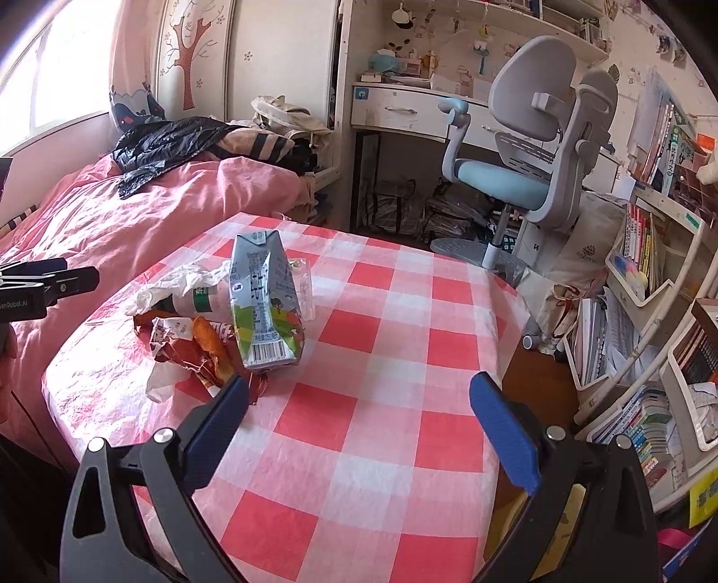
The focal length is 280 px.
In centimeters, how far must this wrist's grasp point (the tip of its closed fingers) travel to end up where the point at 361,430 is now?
10.1

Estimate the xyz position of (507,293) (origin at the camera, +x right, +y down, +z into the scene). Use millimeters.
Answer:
(247, -13, 413)

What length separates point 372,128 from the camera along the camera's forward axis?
100.4 centimetres

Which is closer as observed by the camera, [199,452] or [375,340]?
[199,452]

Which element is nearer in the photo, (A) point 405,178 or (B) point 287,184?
(B) point 287,184

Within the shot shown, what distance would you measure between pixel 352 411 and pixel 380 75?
48.42 inches

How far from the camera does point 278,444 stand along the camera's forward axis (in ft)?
0.616

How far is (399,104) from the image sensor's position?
899 mm

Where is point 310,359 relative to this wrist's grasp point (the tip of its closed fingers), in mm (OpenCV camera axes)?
(-48, 20, 131)

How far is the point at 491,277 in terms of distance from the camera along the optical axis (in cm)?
40.9

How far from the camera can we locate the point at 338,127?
37.68 inches

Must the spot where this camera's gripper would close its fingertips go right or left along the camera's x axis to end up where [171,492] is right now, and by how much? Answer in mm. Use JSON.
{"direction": "left", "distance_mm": 45}

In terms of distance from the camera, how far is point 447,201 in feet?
4.488

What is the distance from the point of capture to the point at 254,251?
231 millimetres

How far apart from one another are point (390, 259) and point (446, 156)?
1.591 feet

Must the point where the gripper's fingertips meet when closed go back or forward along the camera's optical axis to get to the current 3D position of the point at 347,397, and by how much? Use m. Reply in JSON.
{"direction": "forward", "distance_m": 0.101}

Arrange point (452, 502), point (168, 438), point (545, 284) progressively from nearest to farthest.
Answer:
point (168, 438) < point (452, 502) < point (545, 284)

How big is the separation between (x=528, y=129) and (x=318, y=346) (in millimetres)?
666

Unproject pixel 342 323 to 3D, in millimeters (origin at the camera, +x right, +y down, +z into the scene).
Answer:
(-18, 24, 304)

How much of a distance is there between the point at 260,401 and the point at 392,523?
146mm

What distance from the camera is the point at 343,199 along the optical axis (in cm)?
126.5

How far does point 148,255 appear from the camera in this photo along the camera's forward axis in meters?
0.358

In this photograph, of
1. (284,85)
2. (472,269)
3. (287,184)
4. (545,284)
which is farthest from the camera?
(284,85)

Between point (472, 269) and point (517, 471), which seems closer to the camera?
point (517, 471)

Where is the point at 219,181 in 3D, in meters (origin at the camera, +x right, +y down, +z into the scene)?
(-0.337, -0.290, 0.561)

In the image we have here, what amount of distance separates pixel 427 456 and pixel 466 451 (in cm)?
3.4

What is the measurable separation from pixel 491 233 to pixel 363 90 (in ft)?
3.146
